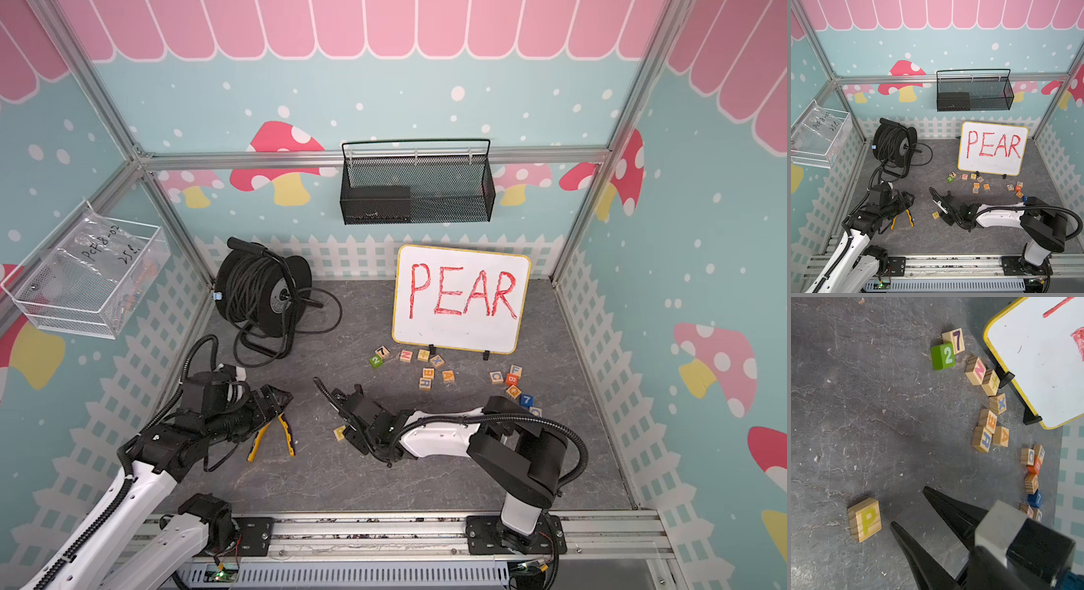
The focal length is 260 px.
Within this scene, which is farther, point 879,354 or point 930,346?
point 930,346

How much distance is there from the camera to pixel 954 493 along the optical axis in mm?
415

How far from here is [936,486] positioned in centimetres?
37.8

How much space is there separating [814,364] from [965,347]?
0.868ft

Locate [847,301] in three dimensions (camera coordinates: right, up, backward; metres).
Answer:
(-0.086, 0.131, -0.233)

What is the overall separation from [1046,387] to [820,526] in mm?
459

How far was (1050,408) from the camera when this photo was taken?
60.0 cm

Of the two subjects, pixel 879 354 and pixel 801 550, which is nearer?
pixel 801 550

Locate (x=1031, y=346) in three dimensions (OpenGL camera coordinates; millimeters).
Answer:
(135, 142, -450)

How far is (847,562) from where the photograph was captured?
259 millimetres

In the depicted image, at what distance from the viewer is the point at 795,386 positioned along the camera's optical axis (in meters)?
0.196

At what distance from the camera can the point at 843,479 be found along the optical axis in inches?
9.74

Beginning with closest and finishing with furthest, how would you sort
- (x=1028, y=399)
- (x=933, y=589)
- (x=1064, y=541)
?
(x=1064, y=541) < (x=933, y=589) < (x=1028, y=399)

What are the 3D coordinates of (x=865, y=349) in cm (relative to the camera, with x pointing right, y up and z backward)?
(-7.3, 9.3, -25.7)

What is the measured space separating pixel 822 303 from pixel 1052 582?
250 millimetres

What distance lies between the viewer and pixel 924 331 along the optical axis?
33.5cm

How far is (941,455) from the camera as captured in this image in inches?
15.04

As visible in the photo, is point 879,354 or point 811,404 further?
point 879,354

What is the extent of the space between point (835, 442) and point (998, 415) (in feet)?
1.150

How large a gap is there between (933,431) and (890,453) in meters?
0.084

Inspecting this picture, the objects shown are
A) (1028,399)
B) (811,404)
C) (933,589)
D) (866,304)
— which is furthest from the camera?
(1028,399)

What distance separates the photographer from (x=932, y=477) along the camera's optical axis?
368 mm

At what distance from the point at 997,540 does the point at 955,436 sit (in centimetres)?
23.5
